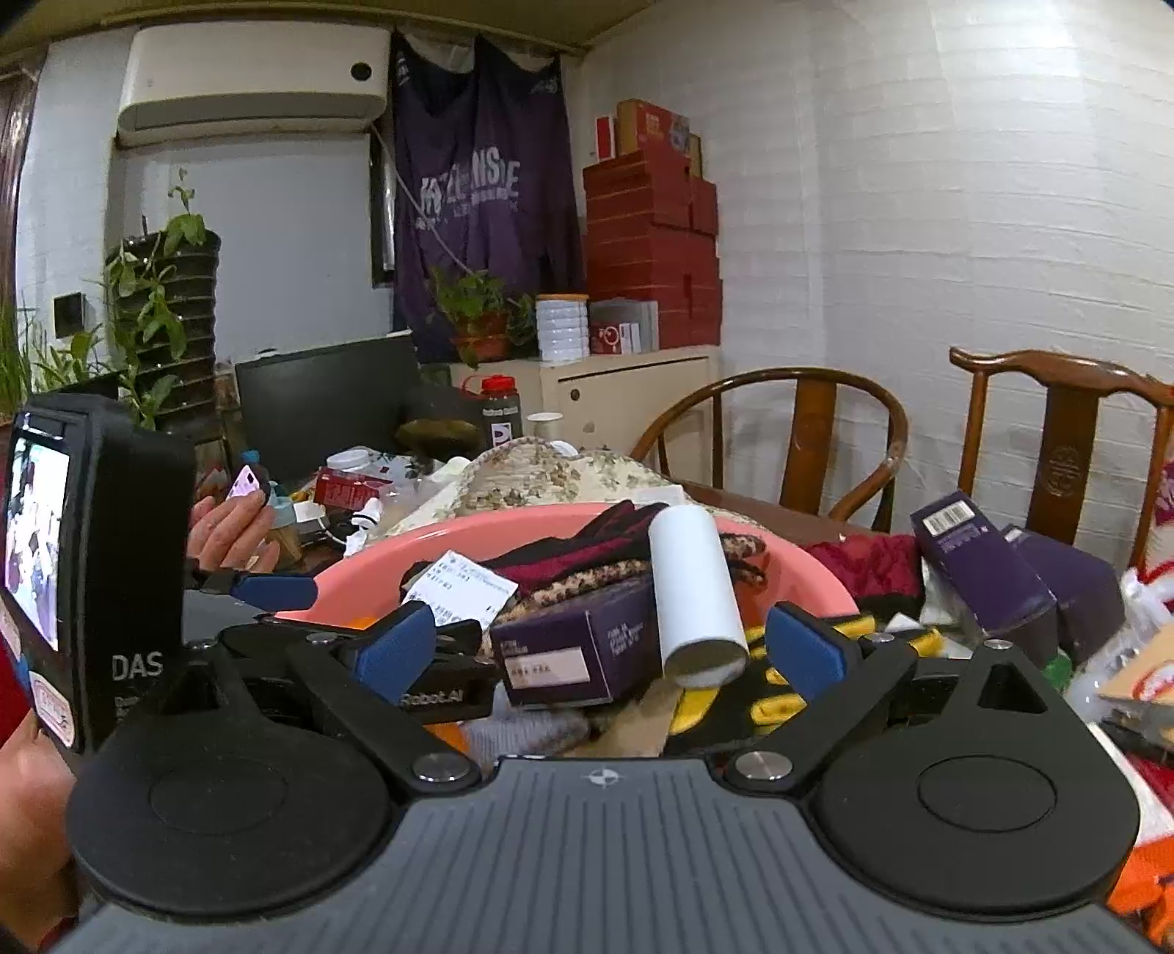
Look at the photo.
- estimated depth of the purple box: 23 cm
- the white roll grip opening: 4 cm
- the white roll distance from lens: 25 cm
